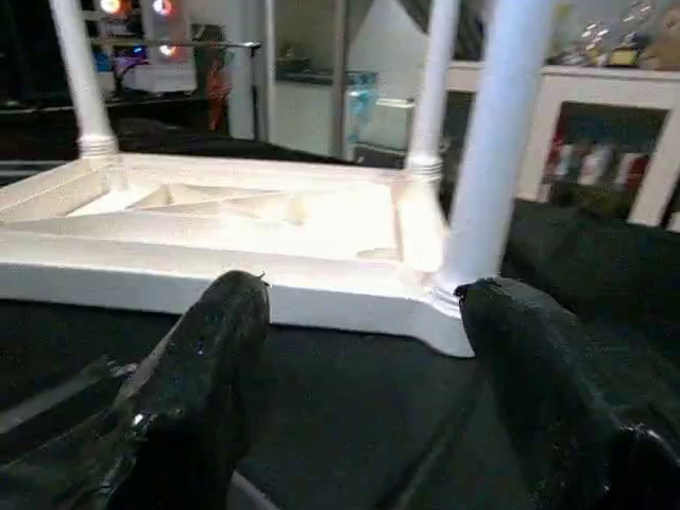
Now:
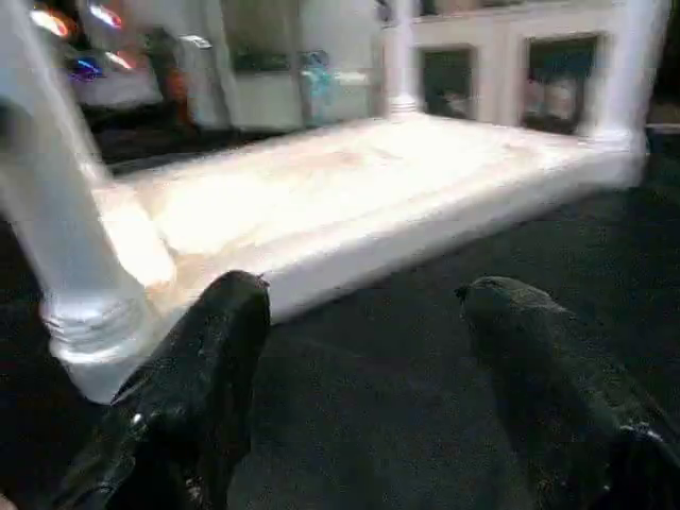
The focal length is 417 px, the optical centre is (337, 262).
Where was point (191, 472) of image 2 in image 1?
on the gripper
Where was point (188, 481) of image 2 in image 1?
on the gripper
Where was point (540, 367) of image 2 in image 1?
on the gripper
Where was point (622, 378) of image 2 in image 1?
on the gripper
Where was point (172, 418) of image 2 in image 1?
on the gripper
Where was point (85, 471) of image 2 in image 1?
on the gripper
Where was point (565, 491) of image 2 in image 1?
on the gripper
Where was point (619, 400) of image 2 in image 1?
on the gripper
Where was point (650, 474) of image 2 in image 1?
on the gripper
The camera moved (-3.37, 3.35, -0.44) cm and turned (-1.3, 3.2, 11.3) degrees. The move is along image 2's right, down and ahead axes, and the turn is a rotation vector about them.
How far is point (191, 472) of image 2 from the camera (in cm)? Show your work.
In image 1: it moves with the camera, so can't triangulate
Depth ≈ 6.0 cm
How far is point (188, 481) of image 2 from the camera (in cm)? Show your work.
In image 1: it moves with the camera, so can't triangulate
Depth ≈ 6.0 cm
